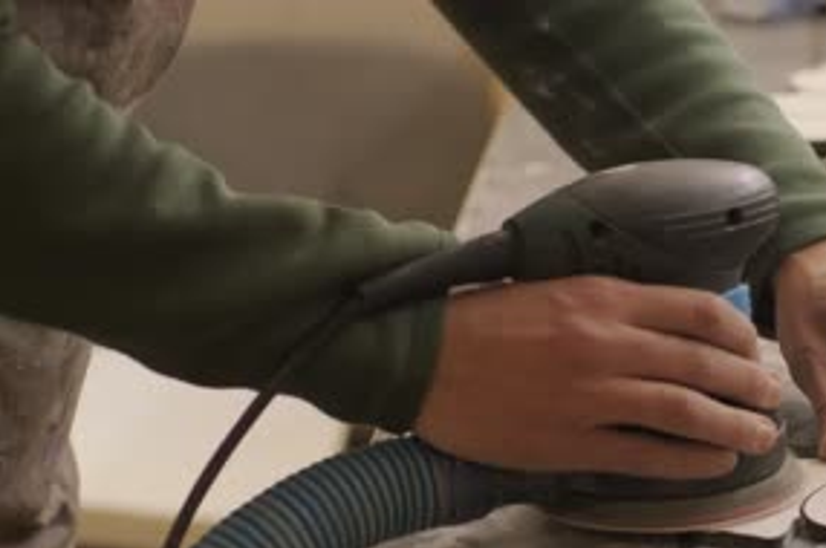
### Tell me the distance from the viewpoint to the black sander handle near [610, 235]. (in meters)
It's 1.42 m away.

### Give me the longest visible dimension of the black sander handle near [610, 235]. (in meters)
My estimate is 0.19 m.

